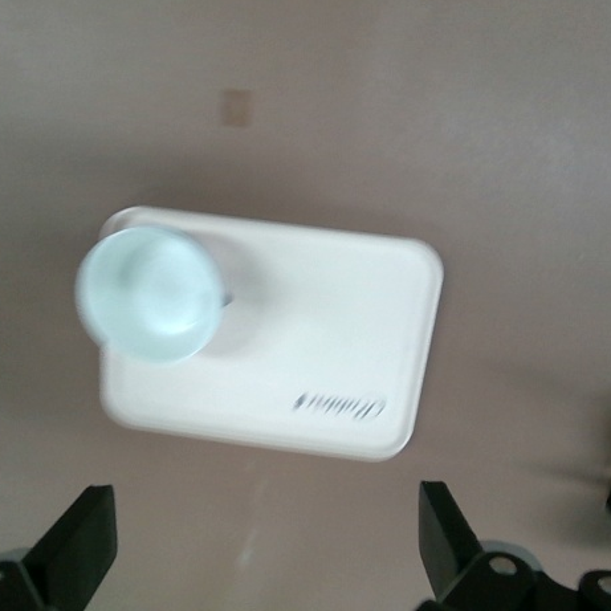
gripper advance needed to reach the pale cup	309 mm
finger alignment to the pale cup	129 mm to the left / 40 mm up
